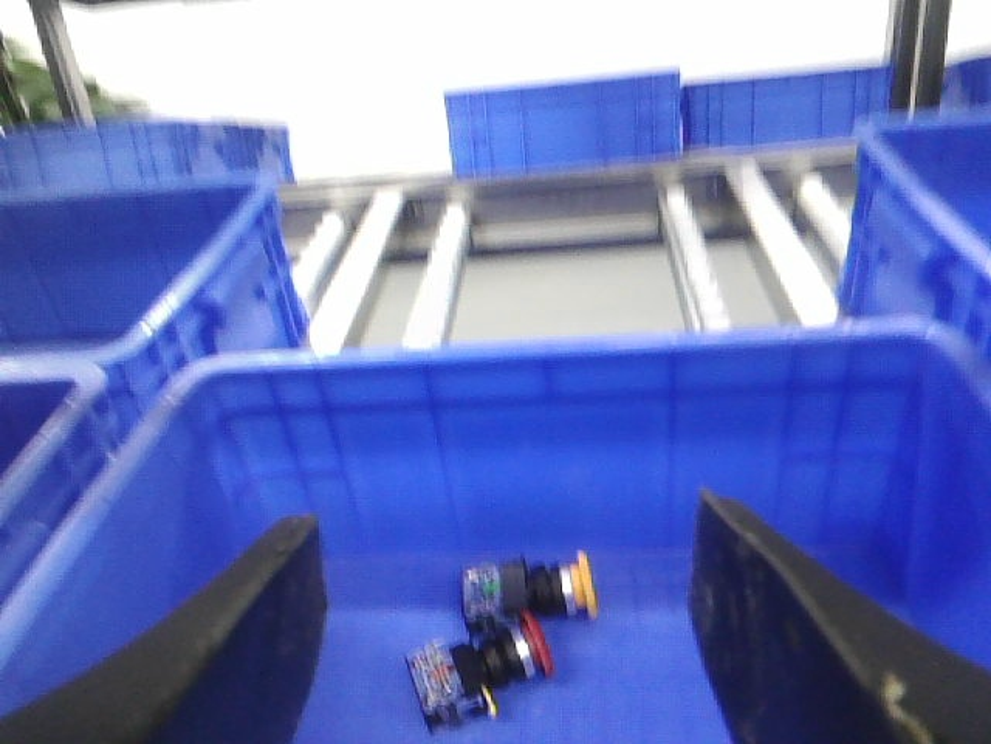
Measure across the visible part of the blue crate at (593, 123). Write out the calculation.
Real size ≈ 42.4 cm
Opposite edges: (449, 137), (679, 115)
Apparent size = √((679 − 449)² + (137 − 115)²) = 231 px
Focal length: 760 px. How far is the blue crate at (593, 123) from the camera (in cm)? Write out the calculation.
Depth = focal length × real size ÷ apparent size = 760 × 42.4 ÷ 231 = 139.5 cm
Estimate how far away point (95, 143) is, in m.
1.492
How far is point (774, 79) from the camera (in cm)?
167.8
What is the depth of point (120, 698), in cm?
7.0
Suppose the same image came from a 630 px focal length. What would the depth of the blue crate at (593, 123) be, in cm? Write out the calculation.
Depth = focal length × real size ÷ apparent size = 630 × 42.4 ÷ 231 = 115.6 cm
